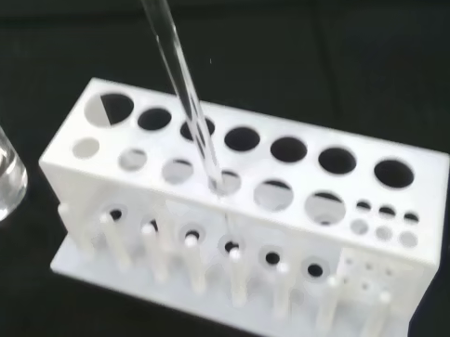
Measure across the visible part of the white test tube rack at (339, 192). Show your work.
Actual size ≈ 22.5 cm
Edge pixels: (47, 178), (438, 262)
Apparent size = √((438 - 47)² + (262 - 178)²) = 400 px
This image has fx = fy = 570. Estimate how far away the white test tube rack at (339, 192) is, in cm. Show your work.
Depth = focal length × actual size / apparent size = 570 × 22.5 / 400 = 32.1 cm
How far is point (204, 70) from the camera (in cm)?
49.4
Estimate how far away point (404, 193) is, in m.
0.307
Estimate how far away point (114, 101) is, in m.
0.372
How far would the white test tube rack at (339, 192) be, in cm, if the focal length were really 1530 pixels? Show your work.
Depth = focal length × actual size / apparent size = 1530 × 22.5 / 400 = 86.1 cm
